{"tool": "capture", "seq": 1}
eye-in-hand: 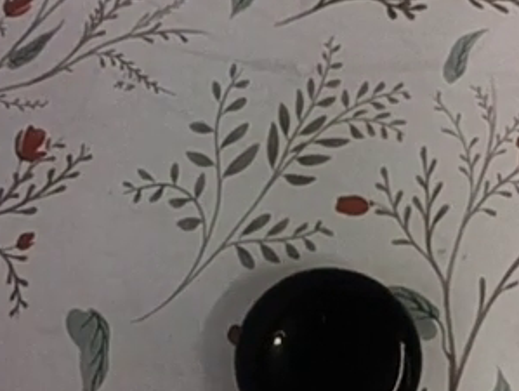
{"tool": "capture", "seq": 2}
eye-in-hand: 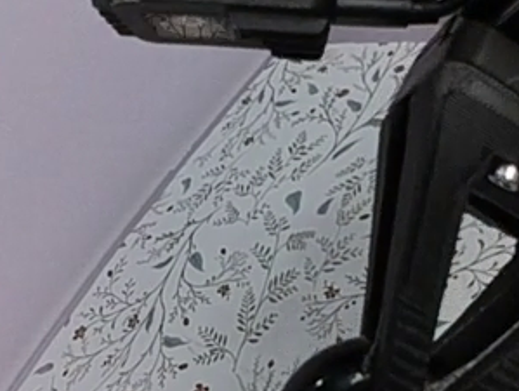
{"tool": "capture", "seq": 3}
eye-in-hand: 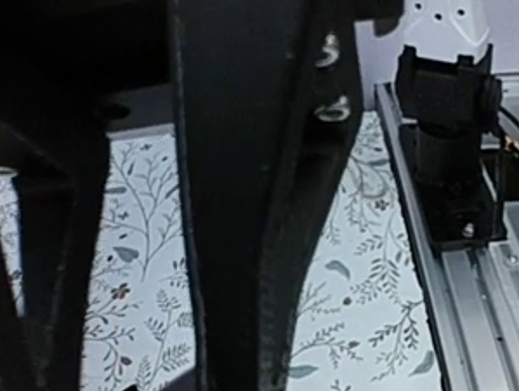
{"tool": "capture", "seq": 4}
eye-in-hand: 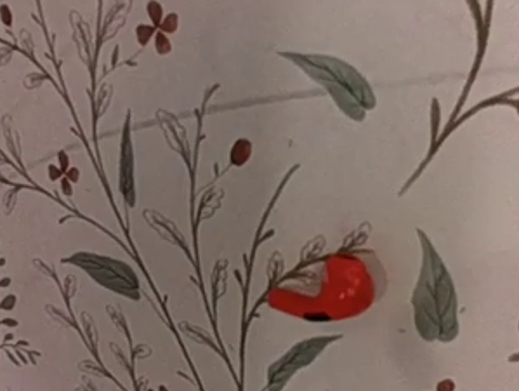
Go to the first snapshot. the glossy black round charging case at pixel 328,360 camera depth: 14.4 cm
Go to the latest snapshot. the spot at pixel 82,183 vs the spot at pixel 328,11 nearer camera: The spot at pixel 328,11
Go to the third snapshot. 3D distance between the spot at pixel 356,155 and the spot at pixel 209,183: 55.9 cm
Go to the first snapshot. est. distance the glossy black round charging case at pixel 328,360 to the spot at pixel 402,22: 10.9 cm
